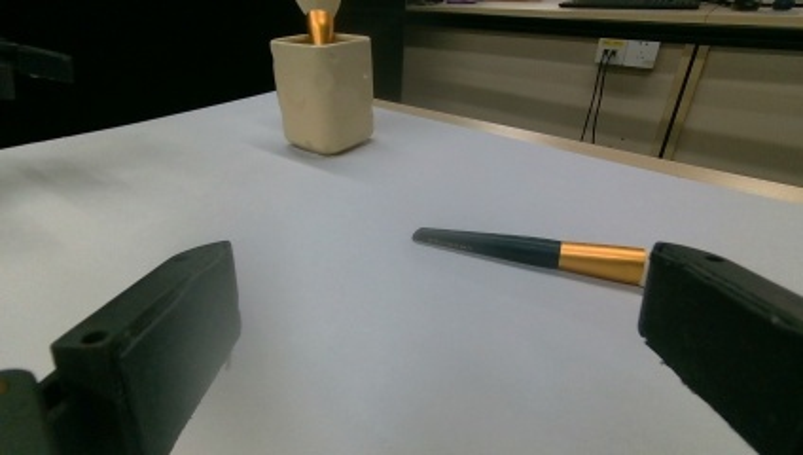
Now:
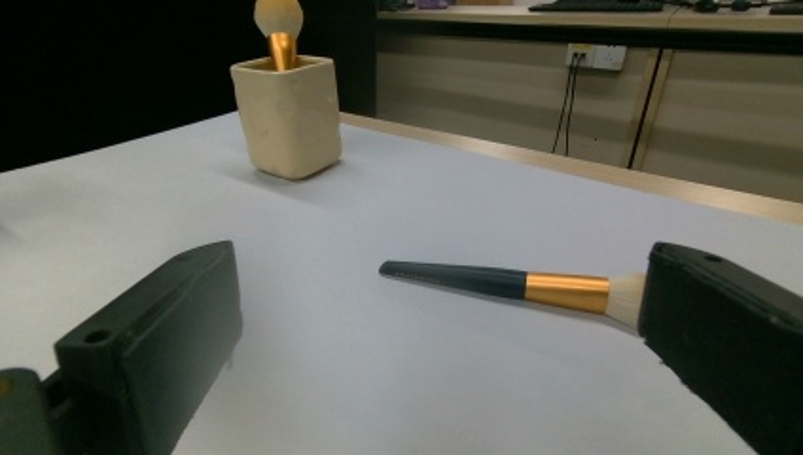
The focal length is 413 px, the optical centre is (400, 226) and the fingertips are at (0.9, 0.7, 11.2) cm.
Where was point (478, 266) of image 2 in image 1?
[512, 234]
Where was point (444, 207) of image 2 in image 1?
[475, 183]
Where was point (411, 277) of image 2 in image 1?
[445, 245]
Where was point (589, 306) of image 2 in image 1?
[624, 275]
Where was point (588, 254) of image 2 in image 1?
[620, 231]
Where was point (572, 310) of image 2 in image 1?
[605, 280]
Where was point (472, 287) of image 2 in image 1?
[505, 255]
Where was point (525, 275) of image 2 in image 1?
[559, 245]
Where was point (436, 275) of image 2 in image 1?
[470, 243]
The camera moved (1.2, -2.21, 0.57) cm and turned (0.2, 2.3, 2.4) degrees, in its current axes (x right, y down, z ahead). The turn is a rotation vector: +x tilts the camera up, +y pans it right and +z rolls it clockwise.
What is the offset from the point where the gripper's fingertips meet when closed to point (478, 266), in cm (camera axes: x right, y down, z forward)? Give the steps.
Same point in image 1: (512, 234)
Lens distortion: small
Corrected for the turn = (512, 234) rotated by (-0.2, -2.3, -2.4) degrees = (495, 231)
Disparity in y = 231 − 266 = -35 px
Pixels from centre = 231 − 226 = 5 px
Depth = (focal length × move down − pixels from centre × move ahead) ÷ disparity = (413 × (-2.21) − 5 × 0.57) ÷ (-35) = (-912.73 − 2.85) ÷ (-35) = -915.58 ÷ (-35) = 26.2 cm
Right of the camera = (x − centre x) × depth ÷ focal length = (478 − 400) × 26.2 ÷ 413 = 4.9 cm
Down from the camera = (y − centre y) × depth ÷ focal length = (266 − 226) × 26.2 ÷ 413 = 2.5 cm
From the fingertips = (right, down, depth) − fingertips = (4.9, 2.5, 26.2) − (0.9, 0.7, 11.2) = (4.0, 1.8, 15.0) cm
Between the fingers? no
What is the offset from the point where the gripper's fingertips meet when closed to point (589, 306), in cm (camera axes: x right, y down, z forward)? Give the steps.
Same point in image 1: (624, 275)
Lens distortion: small
Corrected for the turn = (624, 275) rotated by (-0.2, -2.3, -2.4) degrees = (605, 267)
Disparity in y = 267 − 306 = -39 px
Pixels from centre = 267 − 226 = 41 px
Depth = (focal length × move down − pixels from centre × move ahead) ÷ disparity = (413 × (-2.21) − 41 × 0.57) ÷ (-39) = (-912.73 − 23.37) ÷ (-39) = -936.1 ÷ (-39) = 24.0 cm
Right of the camera = (x − centre x) × depth ÷ focal length = (589 − 400) × 24.0 ÷ 413 = 11.0 cm
Down from the camera = (y − centre y) × depth ÷ focal length = (306 − 226) × 24.0 ÷ 413 = 4.6 cm
From the fingertips = (right, down, depth) − fingertips = (11.0, 4.6, 24.0) − (0.9, 0.7, 11.2) = (10.1, 3.9, 12.8) cm
Between the fingers? no
